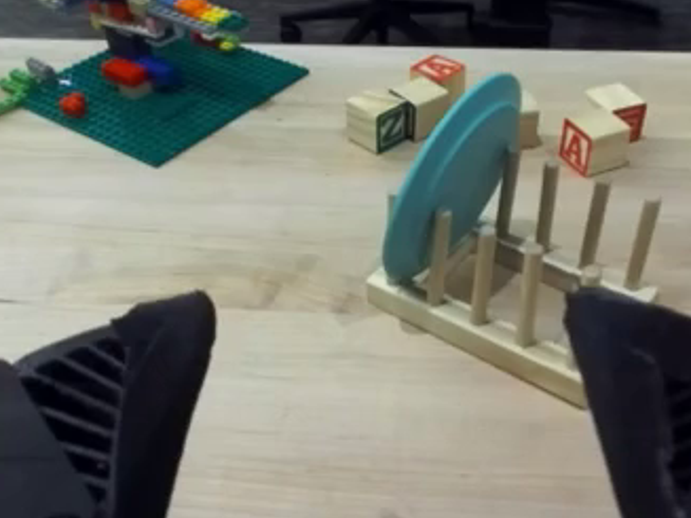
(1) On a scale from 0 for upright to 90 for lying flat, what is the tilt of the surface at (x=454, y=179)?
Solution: 6°
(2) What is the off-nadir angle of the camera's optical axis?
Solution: 49°
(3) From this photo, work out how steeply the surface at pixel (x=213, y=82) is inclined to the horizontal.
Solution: 2°
